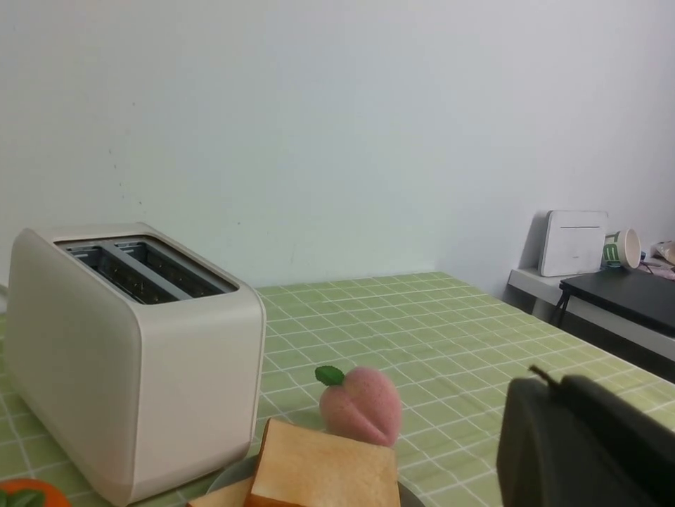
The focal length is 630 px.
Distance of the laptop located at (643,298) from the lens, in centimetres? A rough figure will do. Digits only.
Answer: 129
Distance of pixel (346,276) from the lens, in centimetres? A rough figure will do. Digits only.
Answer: 109
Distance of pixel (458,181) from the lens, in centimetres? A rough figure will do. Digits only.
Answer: 117
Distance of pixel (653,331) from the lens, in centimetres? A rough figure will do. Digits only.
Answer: 117
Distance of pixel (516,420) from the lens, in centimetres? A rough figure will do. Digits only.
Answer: 11
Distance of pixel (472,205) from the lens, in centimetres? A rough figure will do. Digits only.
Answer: 123
